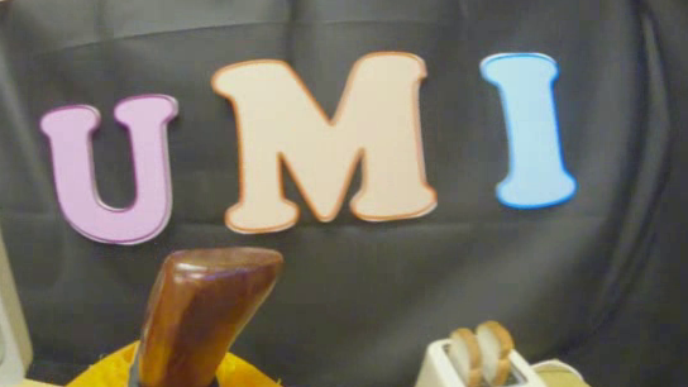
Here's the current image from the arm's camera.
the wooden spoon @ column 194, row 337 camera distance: 8.5 centimetres
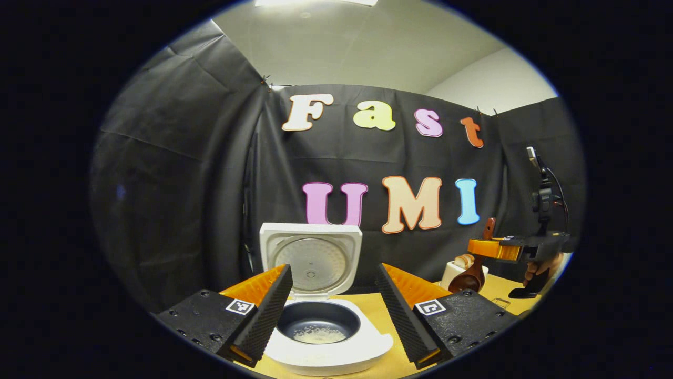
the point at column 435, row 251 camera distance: 70.8 centimetres
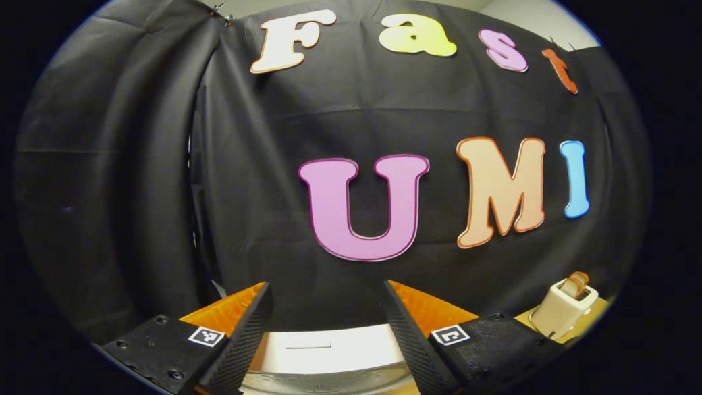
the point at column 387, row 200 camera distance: 49.6 centimetres
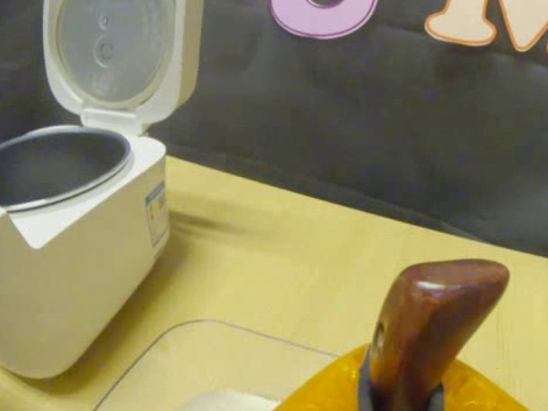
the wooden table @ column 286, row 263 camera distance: 49.2 centimetres
